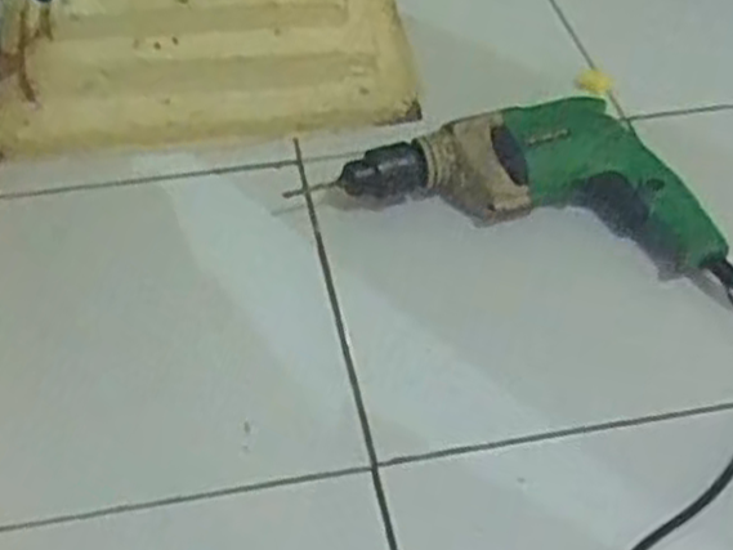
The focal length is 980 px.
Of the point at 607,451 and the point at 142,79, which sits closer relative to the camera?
the point at 607,451

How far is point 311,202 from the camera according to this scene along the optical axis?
785 millimetres

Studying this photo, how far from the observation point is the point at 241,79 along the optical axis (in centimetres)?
81.4

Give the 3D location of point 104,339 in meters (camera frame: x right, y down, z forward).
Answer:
(-0.184, 0.045, 0.681)

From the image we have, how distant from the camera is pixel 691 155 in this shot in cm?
89.5

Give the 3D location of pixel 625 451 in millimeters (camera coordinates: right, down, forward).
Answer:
(173, 118, 665)

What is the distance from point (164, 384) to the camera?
0.672 meters

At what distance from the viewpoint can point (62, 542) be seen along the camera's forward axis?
602mm

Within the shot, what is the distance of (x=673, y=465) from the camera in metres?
0.662

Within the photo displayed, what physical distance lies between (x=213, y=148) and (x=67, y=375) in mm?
249

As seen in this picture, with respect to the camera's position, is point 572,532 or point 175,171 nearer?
point 572,532

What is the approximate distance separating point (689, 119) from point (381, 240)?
0.298 metres

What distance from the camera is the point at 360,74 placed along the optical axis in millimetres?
840

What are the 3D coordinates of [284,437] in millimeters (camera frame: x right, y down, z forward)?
(-55, 108, 655)

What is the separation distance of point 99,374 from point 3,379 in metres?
0.065

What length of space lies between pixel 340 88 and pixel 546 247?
226 millimetres

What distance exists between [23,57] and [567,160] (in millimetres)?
453

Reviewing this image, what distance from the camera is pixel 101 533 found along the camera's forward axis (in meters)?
0.608

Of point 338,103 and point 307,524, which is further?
point 338,103

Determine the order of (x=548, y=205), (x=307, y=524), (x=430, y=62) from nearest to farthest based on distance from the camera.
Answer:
1. (x=307, y=524)
2. (x=548, y=205)
3. (x=430, y=62)

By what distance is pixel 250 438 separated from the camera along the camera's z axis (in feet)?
2.162

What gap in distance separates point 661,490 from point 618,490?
0.092 ft

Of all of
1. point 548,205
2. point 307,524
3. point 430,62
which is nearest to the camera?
point 307,524
